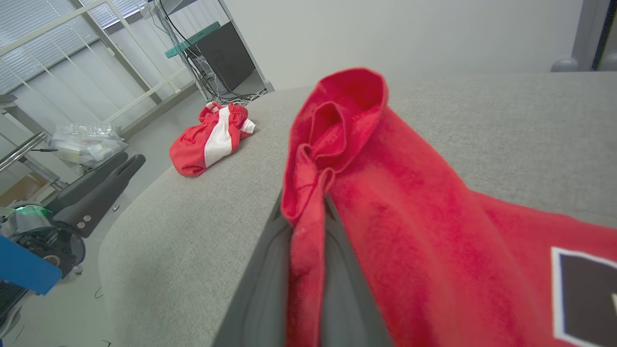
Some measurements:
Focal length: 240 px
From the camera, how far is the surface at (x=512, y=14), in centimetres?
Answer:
42.0 centimetres
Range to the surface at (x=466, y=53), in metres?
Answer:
0.512 metres
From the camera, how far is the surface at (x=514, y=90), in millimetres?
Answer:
242 millimetres
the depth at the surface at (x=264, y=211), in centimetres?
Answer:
24.3 centimetres
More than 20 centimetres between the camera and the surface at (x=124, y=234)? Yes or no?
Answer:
Yes
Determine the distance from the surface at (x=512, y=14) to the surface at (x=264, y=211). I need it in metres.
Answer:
0.570 metres
